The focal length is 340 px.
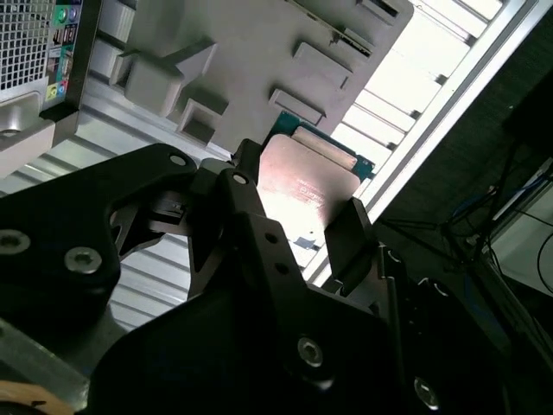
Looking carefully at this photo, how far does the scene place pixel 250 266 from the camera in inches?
3.12

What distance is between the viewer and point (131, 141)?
38.0 centimetres

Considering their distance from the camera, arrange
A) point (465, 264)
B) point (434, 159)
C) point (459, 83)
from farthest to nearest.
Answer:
1. point (434, 159)
2. point (465, 264)
3. point (459, 83)

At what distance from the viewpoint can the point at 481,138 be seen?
4.000ft

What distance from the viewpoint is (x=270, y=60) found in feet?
1.066

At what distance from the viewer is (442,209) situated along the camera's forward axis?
54.01 inches

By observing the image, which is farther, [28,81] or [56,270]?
[28,81]

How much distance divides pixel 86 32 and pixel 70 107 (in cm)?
7.6

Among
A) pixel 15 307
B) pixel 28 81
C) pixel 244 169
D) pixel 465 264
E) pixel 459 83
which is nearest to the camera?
pixel 15 307

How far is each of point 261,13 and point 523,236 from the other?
1371mm

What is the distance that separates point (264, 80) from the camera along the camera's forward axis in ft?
1.097

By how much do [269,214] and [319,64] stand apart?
0.215 metres

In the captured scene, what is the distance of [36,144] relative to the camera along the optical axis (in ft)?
0.979

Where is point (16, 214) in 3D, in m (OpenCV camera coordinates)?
(-0.050, 0.002, 0.066)

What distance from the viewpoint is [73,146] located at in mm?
385

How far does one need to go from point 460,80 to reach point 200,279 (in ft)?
1.121

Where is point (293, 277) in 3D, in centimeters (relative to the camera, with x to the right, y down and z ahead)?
(0.4, 1.6, 7.8)

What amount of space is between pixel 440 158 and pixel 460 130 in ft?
0.380

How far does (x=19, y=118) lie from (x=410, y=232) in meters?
1.357

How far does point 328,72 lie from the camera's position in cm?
31.7

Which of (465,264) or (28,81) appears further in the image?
(465,264)

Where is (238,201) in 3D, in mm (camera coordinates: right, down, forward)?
(-11, -1, 99)

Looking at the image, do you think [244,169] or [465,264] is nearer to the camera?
[244,169]
